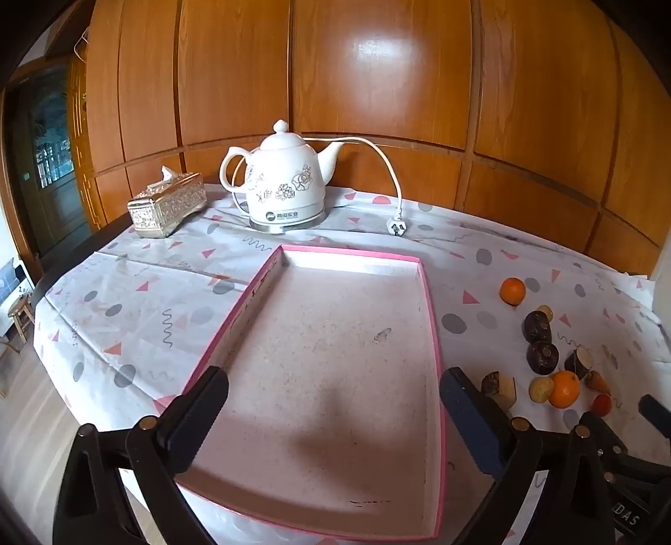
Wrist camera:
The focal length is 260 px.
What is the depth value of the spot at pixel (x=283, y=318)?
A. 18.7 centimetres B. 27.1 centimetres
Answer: B
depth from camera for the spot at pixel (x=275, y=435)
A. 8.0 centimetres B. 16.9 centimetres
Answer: B
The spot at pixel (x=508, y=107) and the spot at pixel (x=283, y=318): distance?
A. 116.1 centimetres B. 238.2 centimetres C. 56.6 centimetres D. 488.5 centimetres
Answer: C
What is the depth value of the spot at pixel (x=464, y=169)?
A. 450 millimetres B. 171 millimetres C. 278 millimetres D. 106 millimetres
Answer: A
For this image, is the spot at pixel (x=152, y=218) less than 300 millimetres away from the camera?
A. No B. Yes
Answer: A
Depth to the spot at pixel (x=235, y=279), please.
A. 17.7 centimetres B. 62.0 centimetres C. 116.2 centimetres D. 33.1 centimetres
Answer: D
